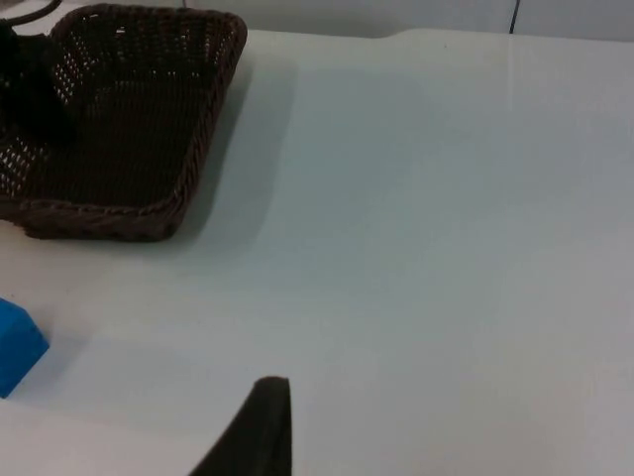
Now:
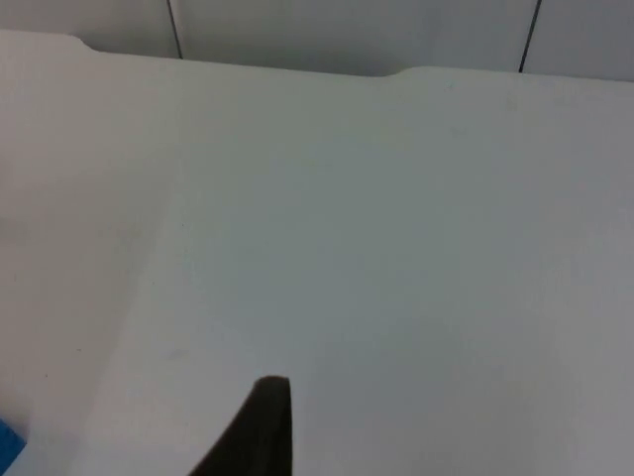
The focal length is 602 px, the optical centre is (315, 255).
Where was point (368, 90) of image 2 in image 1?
[367, 50]
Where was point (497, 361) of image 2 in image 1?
[489, 273]
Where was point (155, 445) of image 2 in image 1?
[170, 345]
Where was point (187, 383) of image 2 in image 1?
[200, 294]
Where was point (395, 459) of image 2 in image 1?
[393, 354]
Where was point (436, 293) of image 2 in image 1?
[432, 218]
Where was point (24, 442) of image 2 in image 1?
[47, 346]
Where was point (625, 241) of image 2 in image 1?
[610, 173]
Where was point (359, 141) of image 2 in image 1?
[359, 92]
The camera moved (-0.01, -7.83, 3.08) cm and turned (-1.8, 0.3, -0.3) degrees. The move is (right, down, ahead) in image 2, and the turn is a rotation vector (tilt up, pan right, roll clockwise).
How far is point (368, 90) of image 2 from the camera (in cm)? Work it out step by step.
Match in image 1: (367, 50)
Lens distortion: small
Without the rotation = (367, 50) rotated by (1.8, -0.3, 0.3) degrees = (366, 29)
Shift in y = 29 − 90 = -61 px
Pixels from centre = 29 − 255 = -226 px
Depth = (focal length × move down − pixels from centre × move ahead) / shift = (602 × (-7.83) − (-226) × 3.08) / (-61) = (-4713.66 − (-696.08)) / (-61) = -4017.58 / (-61) = 65.9 cm
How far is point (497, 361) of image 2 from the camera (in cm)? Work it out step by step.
Match in image 1: (489, 273)
Lens distortion: small
Without the rotation = (489, 273) rotated by (1.8, -0.3, 0.3) degrees = (485, 255)
Shift in y = 255 − 361 = -106 px
Pixels from centre = 255 − 255 = 0 px
Depth = (focal length × move down − pixels from centre × move ahead) / shift = (602 × (-7.83) − 0 × 3.08) / (-106) = (-4713.66 − 0) / (-106) = -4713.66 / (-106) = 44.5 cm
